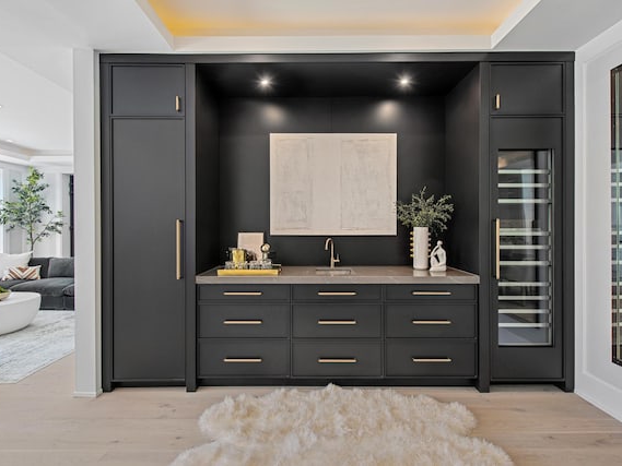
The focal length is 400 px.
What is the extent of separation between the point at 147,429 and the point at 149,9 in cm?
266

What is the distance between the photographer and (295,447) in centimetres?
217

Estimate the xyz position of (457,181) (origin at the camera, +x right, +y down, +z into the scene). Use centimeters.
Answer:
(127, -44, 344)

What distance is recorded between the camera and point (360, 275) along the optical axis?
3177mm

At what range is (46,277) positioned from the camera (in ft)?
22.7

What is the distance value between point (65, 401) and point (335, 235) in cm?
249

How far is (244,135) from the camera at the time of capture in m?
3.74

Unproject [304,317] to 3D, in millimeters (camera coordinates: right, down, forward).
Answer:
(-49, 650, 3079)

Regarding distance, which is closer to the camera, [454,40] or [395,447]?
[395,447]

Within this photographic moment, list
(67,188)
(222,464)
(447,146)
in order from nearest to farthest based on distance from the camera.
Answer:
(222,464) → (447,146) → (67,188)

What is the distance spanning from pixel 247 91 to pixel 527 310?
297 centimetres

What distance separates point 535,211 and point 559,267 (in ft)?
1.53

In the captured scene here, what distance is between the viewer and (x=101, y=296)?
3.05 metres

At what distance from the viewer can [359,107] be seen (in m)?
3.72

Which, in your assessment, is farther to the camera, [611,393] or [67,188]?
[67,188]

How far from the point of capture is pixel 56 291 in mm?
6027

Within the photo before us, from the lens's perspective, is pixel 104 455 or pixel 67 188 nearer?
pixel 104 455

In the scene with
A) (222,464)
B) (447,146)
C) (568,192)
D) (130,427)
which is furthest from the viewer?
(447,146)

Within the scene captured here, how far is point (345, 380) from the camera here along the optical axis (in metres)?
3.12

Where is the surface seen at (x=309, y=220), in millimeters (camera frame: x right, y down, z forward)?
(-8, -112, 3731)

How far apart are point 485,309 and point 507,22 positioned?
2.06 meters

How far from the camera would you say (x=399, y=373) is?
3.06m

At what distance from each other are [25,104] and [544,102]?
565 cm
